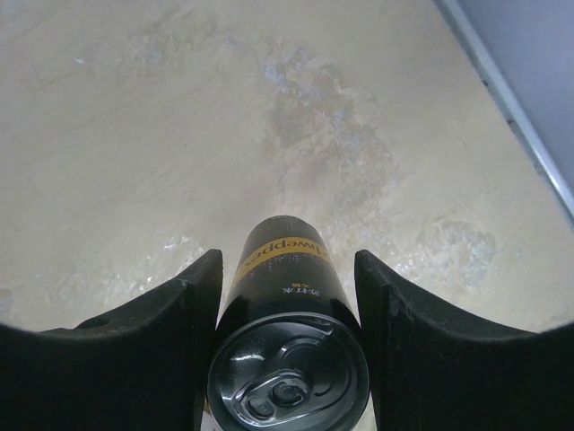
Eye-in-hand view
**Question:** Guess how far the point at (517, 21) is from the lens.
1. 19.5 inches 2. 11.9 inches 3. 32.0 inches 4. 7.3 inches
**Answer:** 2.

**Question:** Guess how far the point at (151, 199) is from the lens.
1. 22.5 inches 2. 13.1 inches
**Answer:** 2.

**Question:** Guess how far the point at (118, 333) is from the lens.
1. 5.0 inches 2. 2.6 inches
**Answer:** 2.

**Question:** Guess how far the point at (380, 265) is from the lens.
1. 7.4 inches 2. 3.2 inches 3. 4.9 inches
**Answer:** 3.

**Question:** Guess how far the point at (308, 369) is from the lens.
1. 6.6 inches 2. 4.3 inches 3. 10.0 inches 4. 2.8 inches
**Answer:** 2.

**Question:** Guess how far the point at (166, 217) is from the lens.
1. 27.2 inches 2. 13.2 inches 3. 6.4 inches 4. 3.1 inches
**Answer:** 2.

